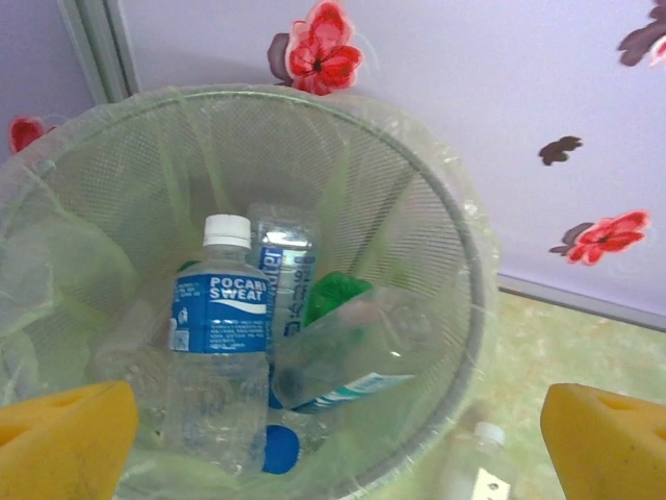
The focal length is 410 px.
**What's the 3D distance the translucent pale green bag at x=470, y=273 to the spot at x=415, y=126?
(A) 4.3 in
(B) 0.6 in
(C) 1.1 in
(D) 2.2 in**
(A) 4.3 in

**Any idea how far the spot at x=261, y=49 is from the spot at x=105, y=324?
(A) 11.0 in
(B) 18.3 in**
(A) 11.0 in

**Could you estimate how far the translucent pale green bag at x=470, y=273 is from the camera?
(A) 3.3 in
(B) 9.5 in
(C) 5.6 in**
(B) 9.5 in

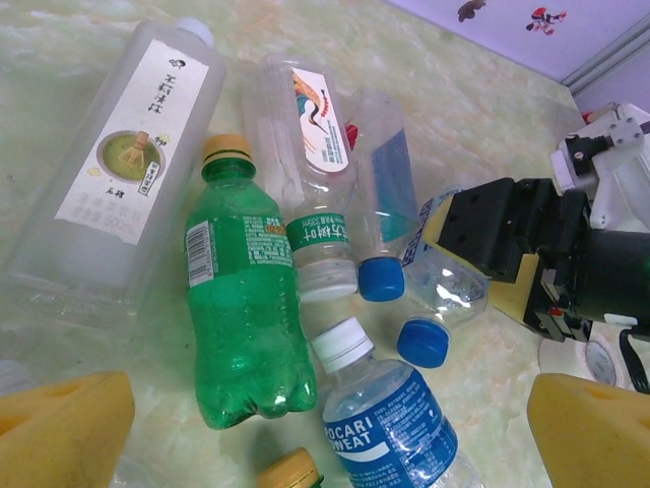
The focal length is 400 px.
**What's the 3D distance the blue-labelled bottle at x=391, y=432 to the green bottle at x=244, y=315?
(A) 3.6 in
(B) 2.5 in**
(A) 3.6 in

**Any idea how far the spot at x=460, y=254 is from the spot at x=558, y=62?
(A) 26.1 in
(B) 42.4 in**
(A) 26.1 in

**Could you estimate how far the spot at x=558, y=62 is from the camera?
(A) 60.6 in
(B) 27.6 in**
(B) 27.6 in

